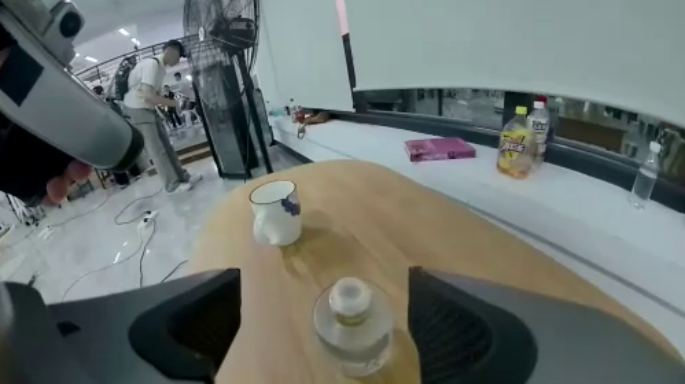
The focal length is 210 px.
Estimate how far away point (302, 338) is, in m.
0.194
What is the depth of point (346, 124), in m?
1.514
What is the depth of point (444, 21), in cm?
58.9
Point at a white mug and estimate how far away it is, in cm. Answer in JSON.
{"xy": [275, 213], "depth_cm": 29.8}
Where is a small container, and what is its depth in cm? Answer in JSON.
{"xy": [353, 328], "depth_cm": 13.3}
